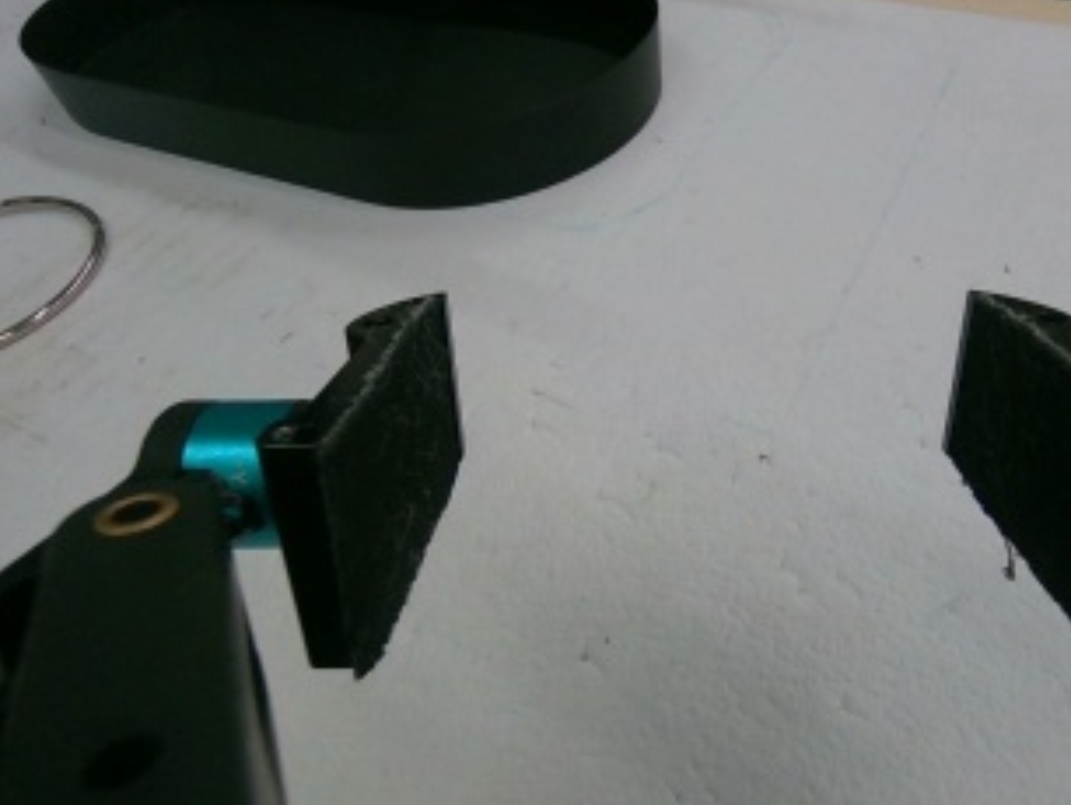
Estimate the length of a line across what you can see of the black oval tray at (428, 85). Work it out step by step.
Real span ~ 24.8 cm
Edge pixels: (50, 85), (659, 85)
Span in pixels = 659 - 50 = 609 px
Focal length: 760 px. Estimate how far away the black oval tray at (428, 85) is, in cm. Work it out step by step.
Depth = focal length * real span / span in pixels = 760 * 24.8 / 609 = 30.9 cm
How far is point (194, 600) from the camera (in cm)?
6.0
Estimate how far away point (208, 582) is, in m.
0.062
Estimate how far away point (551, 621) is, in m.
0.162
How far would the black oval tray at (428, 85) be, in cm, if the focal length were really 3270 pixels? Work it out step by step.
Depth = focal length * real span / span in pixels = 3270 * 24.8 / 609 = 133.2 cm
